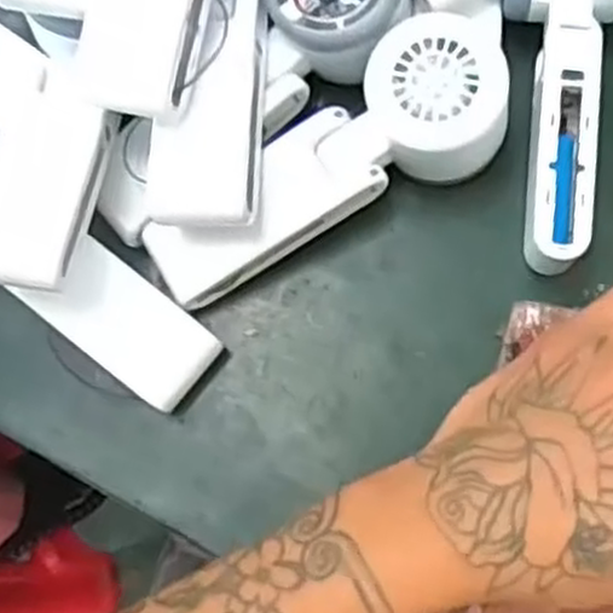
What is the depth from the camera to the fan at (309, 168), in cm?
38.5
